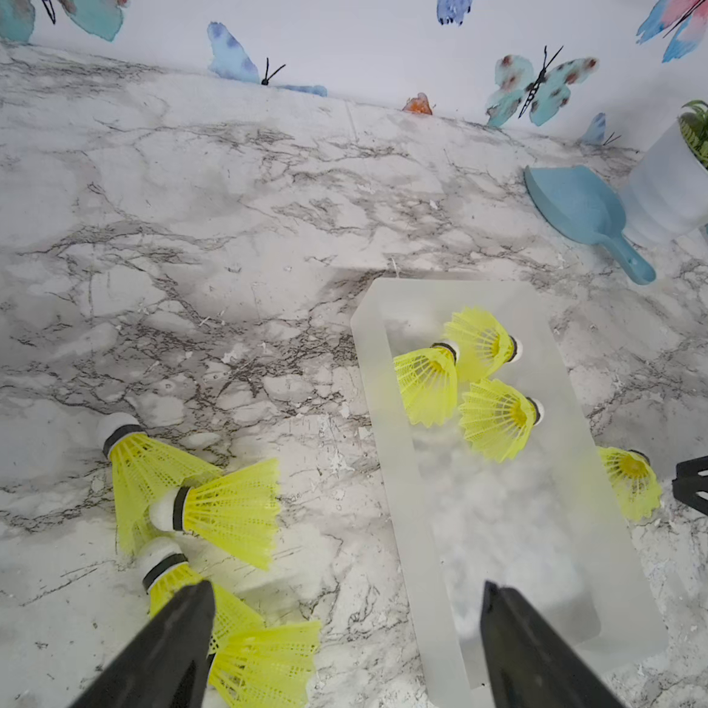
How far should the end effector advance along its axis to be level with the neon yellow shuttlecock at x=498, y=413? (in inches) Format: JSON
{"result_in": 9.1}

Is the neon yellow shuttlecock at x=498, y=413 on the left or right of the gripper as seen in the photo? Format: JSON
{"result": "right"}

